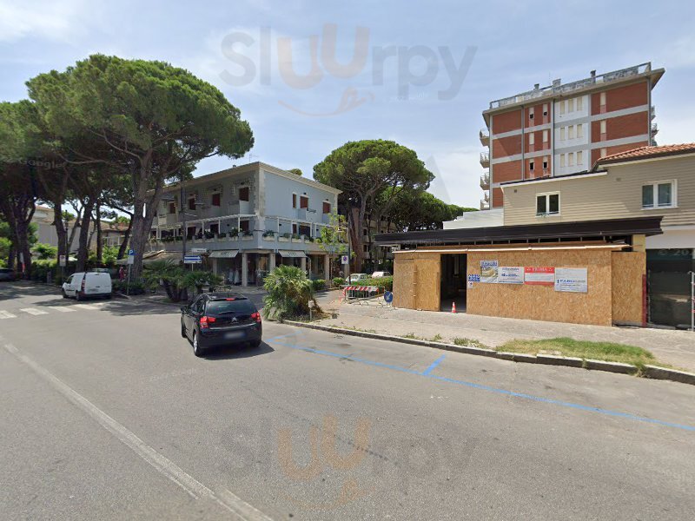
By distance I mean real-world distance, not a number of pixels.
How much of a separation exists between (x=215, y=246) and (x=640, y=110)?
44.9 m

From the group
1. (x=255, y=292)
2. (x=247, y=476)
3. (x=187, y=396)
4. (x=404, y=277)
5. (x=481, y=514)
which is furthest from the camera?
(x=255, y=292)

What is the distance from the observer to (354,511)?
2891 millimetres

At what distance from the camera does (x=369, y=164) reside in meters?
35.2

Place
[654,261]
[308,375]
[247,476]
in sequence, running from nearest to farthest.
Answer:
1. [247,476]
2. [308,375]
3. [654,261]

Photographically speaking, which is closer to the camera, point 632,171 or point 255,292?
point 632,171

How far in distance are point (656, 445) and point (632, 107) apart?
148 ft

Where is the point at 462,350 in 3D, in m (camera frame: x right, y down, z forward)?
(2.86, 2.23, 8.51)

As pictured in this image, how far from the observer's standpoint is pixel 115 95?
20547 mm

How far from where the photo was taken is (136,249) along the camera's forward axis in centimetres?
2483

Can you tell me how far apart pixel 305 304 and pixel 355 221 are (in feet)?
56.2

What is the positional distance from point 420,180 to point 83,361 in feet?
115

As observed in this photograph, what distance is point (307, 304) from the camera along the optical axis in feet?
43.3

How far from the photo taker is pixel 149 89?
68.6 feet

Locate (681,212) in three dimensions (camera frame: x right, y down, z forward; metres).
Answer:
(14.78, -2.13, 15.15)

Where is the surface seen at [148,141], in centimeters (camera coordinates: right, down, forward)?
(-1272, -765, 2194)

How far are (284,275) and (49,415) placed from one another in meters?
8.50

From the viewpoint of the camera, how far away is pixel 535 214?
18.7 m

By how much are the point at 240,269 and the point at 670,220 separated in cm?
2971

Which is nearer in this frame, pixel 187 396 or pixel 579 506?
pixel 579 506

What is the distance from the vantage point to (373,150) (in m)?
36.4

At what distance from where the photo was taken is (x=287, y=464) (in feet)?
11.7

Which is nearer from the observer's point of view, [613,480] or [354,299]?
[613,480]
